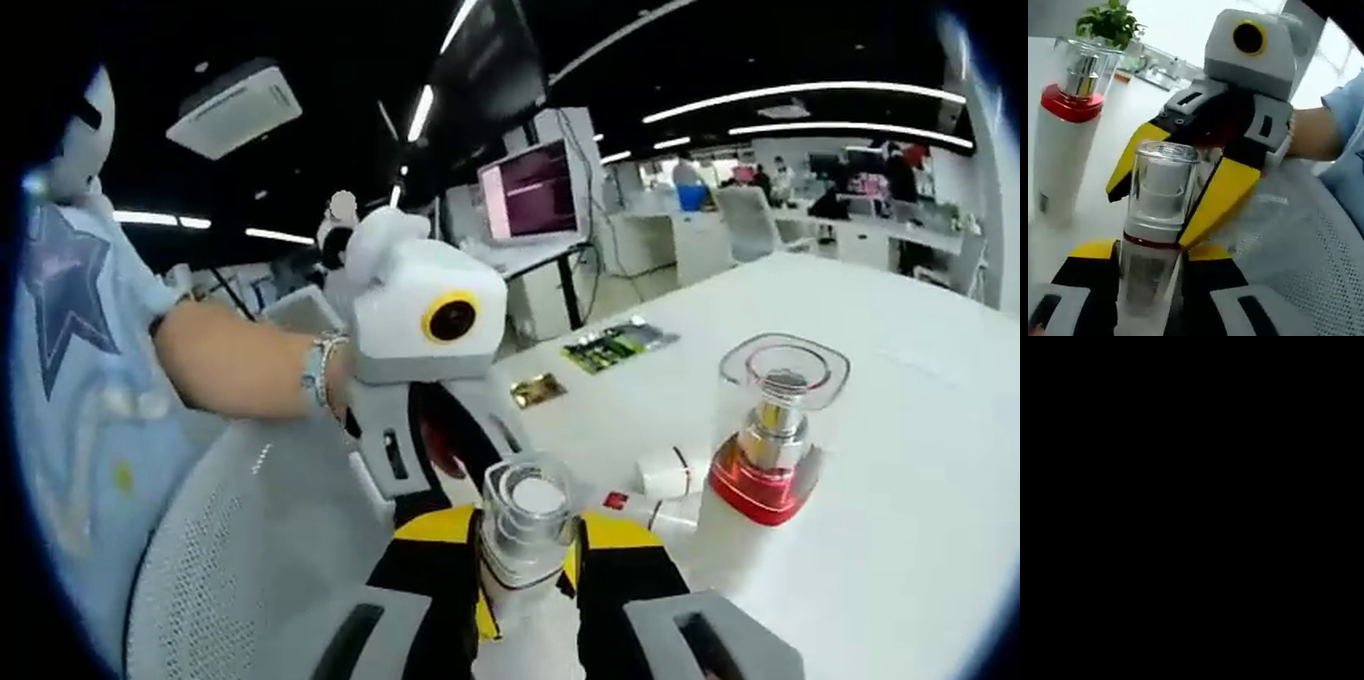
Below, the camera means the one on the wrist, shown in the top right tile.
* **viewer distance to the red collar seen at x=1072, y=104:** 94 millimeters
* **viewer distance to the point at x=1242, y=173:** 91 millimeters
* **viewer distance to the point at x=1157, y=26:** 1946 millimeters
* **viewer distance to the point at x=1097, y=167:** 247 millimeters
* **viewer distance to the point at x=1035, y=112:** 250 millimeters
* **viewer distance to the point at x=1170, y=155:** 82 millimeters
